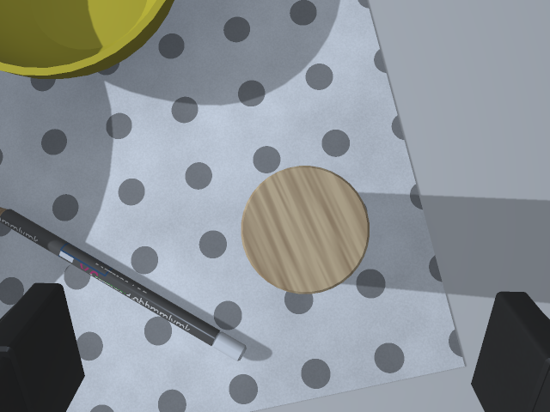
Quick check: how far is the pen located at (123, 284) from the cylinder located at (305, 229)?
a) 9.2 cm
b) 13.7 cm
a
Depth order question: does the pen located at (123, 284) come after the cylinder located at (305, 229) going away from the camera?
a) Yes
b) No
a
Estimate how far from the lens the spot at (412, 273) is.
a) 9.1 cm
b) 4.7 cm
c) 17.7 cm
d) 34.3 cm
c
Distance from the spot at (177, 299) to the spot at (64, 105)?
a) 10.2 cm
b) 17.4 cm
a
